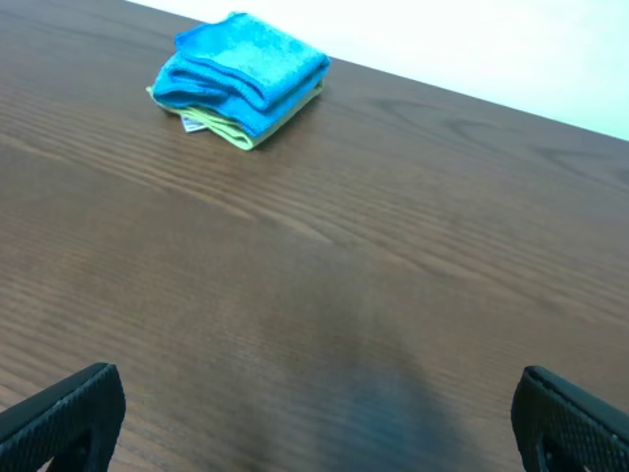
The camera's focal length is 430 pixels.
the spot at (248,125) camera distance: 36.1 centimeters.
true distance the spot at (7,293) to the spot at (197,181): 15.3 centimeters.
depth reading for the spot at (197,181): 34.8 centimeters.
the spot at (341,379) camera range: 24.6 centimeters.
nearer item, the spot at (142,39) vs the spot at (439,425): The spot at (439,425).
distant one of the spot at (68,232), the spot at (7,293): The spot at (68,232).
